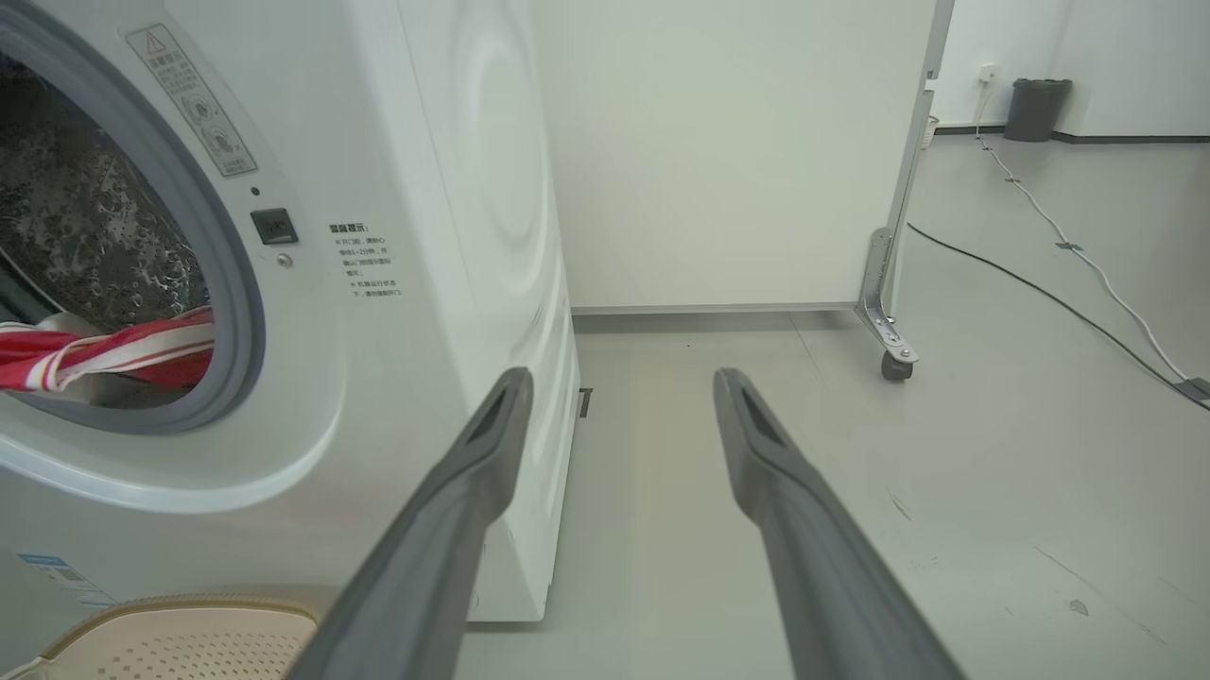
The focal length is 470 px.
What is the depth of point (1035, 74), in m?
2.425
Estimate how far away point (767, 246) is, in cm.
86.1
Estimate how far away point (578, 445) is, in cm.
76.0
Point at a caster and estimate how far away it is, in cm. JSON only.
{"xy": [896, 371], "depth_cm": 80.8}
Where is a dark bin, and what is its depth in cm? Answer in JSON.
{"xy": [1040, 95], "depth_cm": 217.2}
